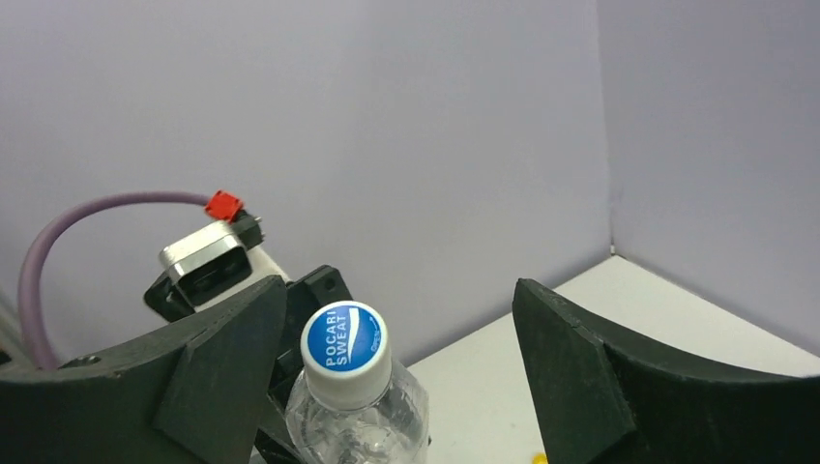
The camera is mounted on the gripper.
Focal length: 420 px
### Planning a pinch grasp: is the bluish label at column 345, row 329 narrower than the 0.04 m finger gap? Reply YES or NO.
YES

